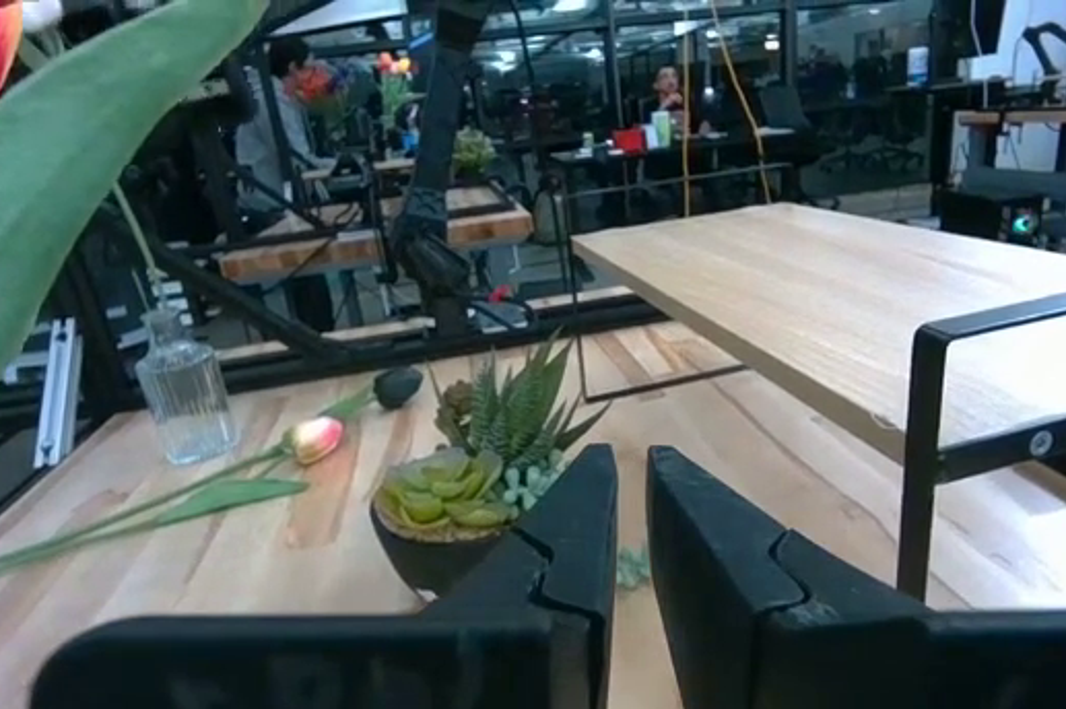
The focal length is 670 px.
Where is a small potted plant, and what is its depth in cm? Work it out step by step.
Position in the image: (452, 495)
Endpoints: (384, 550), (562, 377)
Apparent size = sqrt((562 - 384)^2 + (550 - 377)^2) = 248 px
Real size ≈ 12.9 cm
Distance = focal length * real size / apparent size = 670 * 12.9 / 248 = 34.9 cm
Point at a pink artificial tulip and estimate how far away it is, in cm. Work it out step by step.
Position in the image: (316, 435)
Endpoints: (291, 450), (343, 424)
Apparent size = sqrt((343 - 291)^2 + (450 - 424)^2) = 58 px
Real size ≈ 4.7 cm
Distance = focal length * real size / apparent size = 670 * 4.7 / 58 = 54.3 cm
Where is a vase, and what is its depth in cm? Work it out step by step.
Position in the image: (178, 372)
Endpoints: (158, 310), (207, 459)
Apparent size = sqrt((207 - 158)^2 + (459 - 310)^2) = 157 px
Real size ≈ 13.1 cm
Distance = focal length * real size / apparent size = 670 * 13.1 / 157 = 55.9 cm
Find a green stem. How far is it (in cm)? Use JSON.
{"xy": [275, 452], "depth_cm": 56.6}
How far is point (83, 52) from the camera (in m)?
0.065
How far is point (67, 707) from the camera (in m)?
0.036
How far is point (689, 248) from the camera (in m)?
0.450
